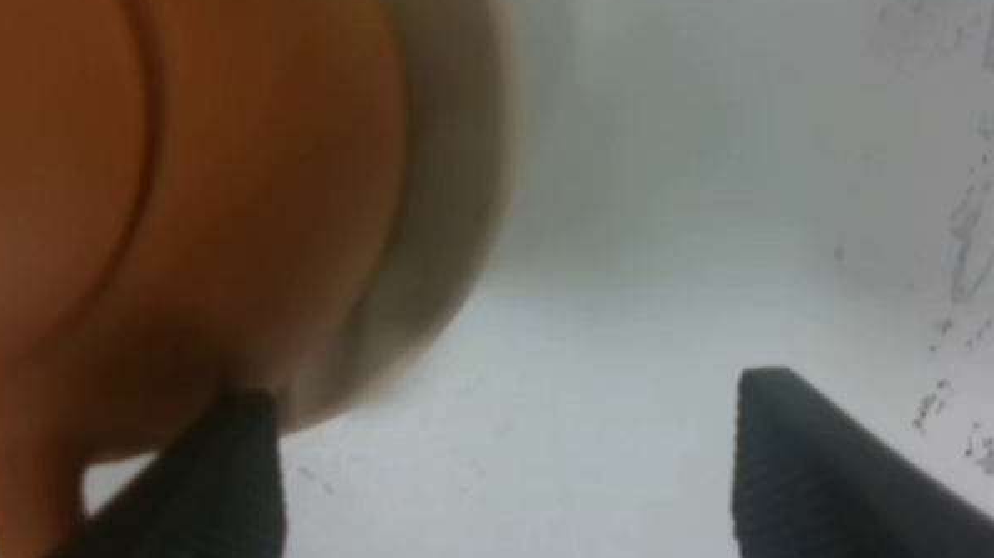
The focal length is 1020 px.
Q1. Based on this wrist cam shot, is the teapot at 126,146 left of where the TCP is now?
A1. yes

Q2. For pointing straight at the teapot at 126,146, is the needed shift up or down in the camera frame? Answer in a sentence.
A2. For the jaws to point directly at the teapot at 126,146, the camera frame direction is up.

